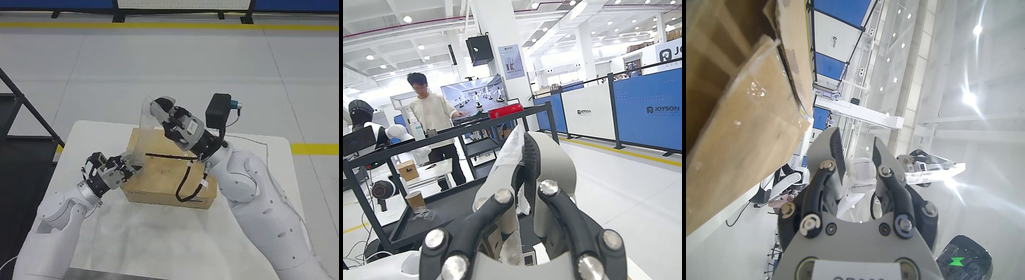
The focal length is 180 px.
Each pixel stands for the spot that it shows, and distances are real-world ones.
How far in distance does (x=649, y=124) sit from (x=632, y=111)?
10.83 inches

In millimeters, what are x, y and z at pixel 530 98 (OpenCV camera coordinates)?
(346, -830, 3837)

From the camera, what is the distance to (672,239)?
3.529 feet

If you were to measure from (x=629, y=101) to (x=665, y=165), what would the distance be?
0.865 m

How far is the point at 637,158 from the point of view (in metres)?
2.176

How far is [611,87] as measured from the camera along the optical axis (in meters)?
2.335

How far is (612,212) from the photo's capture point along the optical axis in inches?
57.85

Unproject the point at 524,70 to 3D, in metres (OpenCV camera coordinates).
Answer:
(0.223, -1.408, 3.778)

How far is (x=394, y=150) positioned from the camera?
2.247 ft

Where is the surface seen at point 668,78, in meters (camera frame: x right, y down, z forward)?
(1.631, -0.641, 1.705)

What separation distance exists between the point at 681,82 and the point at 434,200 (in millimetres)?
2375

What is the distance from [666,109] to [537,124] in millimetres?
2461

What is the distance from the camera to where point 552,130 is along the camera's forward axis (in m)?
0.771

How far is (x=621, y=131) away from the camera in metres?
2.442

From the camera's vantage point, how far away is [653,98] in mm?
1924

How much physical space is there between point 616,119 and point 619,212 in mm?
1439

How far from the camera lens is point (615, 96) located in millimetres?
2347

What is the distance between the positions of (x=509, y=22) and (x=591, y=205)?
12.207 ft
